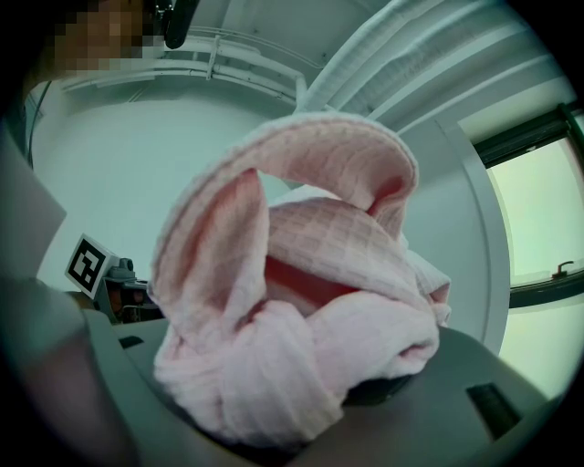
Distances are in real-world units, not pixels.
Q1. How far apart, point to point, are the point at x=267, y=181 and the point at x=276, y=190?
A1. It comes to 92 mm.

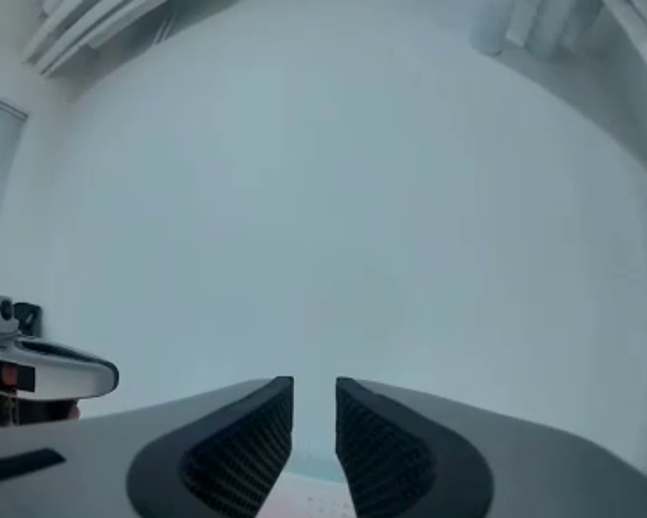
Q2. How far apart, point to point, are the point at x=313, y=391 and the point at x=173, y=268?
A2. It comes to 628 mm.

